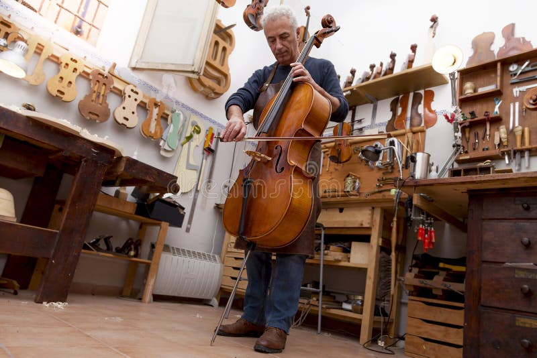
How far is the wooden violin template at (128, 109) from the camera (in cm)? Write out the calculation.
Edge pixels: (138, 88), (122, 125)
Physical size ≈ 34.3 cm
Apparent size = √((138 - 122)² + (125 - 88)²) = 40 px
Focal length ≈ 370 px
Distance from the camera = focal length × physical size / apparent size = 370 × 34.3 / 40 = 317.3 cm
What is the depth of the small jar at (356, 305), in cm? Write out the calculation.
Edge pixels: (357, 295), (357, 313)
Physical size ≈ 12.4 cm
Apparent size = 313 - 295 = 18 px
Distance from the camera = focal length × physical size / apparent size = 370 × 12.4 / 18 = 254.9 cm
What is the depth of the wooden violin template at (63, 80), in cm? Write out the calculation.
Edge pixels: (77, 57), (57, 97)
Physical size ≈ 33.7 cm
Apparent size = √((77 - 57)² + (97 - 57)²) = 45 px
Distance from the camera = focal length × physical size / apparent size = 370 × 33.7 / 45 = 277.1 cm
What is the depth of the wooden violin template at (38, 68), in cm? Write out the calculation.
Edge pixels: (40, 37), (35, 85)
Physical size ≈ 34.7 cm
Apparent size = √((40 - 35)² + (85 - 37)²) = 48 px
Distance from the camera = focal length × physical size / apparent size = 370 × 34.7 / 48 = 267.5 cm
